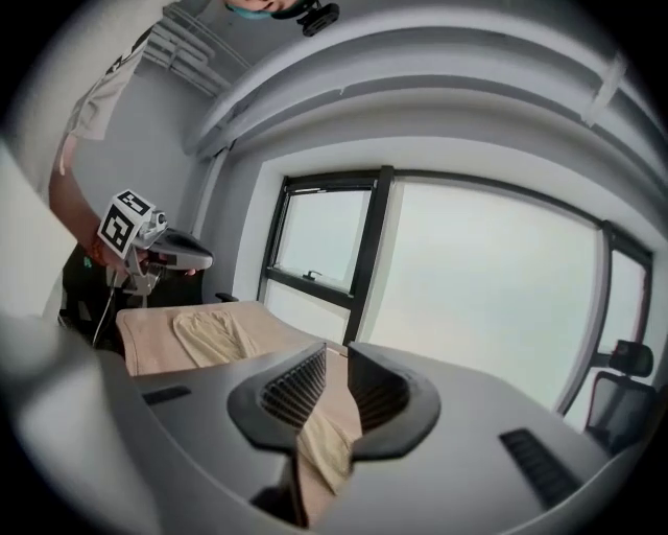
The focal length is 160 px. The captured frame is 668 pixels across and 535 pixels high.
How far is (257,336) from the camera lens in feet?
1.963

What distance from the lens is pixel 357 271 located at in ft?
3.080

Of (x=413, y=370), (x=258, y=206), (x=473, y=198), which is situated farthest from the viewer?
(x=258, y=206)

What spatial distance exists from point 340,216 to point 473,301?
101.7 cm

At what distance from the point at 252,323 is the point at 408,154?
4.000ft

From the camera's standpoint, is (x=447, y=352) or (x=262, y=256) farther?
(x=262, y=256)

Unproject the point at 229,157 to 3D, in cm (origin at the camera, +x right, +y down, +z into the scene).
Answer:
(-116.1, -119.2, 135.0)

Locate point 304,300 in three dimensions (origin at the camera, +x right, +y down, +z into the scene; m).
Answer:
(-0.230, 0.281, 1.198)

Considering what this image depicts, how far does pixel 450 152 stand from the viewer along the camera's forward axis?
0.582m

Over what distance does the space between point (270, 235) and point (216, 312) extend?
83.9 centimetres

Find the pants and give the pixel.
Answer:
[320, 439]

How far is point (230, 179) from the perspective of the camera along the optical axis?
1.406 meters

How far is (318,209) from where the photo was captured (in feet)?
4.021

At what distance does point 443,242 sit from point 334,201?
0.811m

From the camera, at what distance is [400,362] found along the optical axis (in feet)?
0.247

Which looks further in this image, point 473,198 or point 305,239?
point 305,239

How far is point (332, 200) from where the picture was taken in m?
1.168

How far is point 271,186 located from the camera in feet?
4.088
